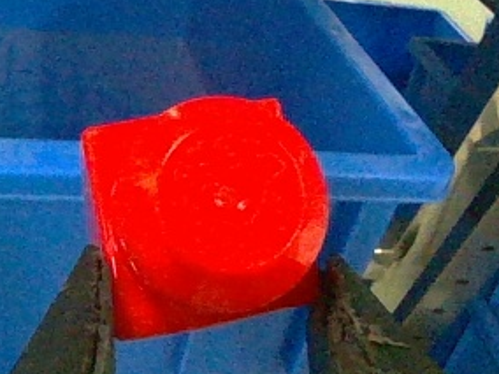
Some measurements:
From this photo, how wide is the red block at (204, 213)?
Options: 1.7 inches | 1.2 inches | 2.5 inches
1.2 inches
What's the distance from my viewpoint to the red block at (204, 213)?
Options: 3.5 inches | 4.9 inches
3.5 inches
